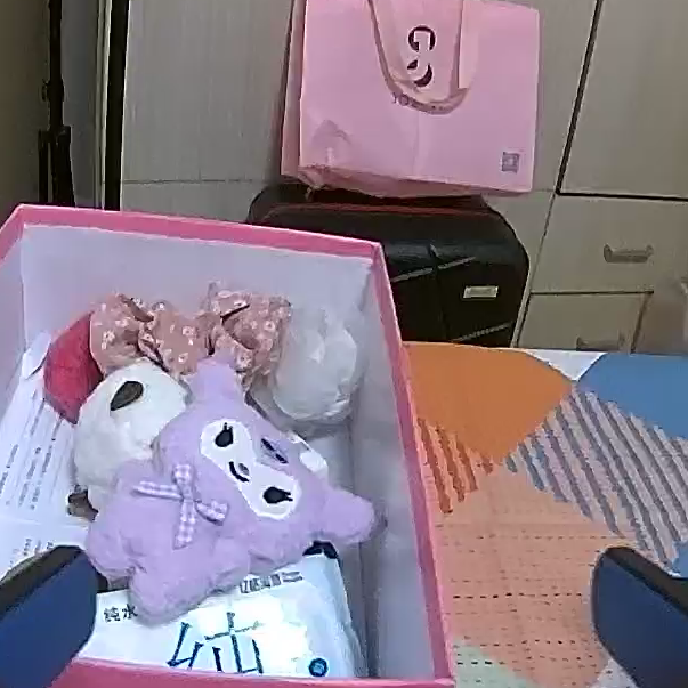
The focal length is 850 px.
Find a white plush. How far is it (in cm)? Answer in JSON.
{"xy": [127, 420], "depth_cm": 37.1}
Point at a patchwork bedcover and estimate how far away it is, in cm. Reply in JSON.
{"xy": [555, 477], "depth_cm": 48.8}
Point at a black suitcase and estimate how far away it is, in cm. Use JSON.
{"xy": [440, 260], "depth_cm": 104.4}
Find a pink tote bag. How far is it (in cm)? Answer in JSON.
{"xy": [412, 95], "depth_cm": 102.4}
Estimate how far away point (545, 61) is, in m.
1.169
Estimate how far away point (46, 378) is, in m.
0.456
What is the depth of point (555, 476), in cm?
48.8
